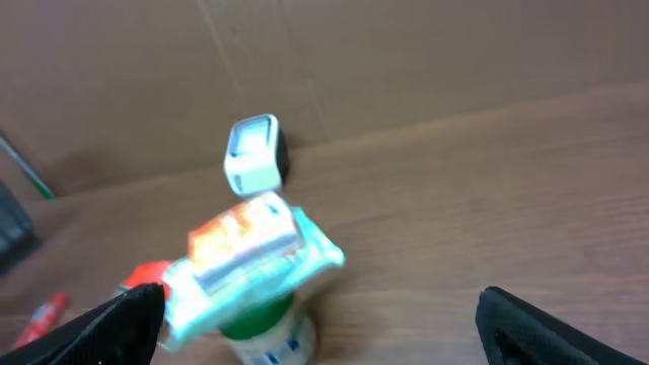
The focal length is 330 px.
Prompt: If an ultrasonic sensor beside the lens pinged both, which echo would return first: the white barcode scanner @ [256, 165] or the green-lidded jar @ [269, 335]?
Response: the green-lidded jar

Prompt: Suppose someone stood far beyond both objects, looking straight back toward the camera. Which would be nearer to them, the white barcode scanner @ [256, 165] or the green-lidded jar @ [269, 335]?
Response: the white barcode scanner

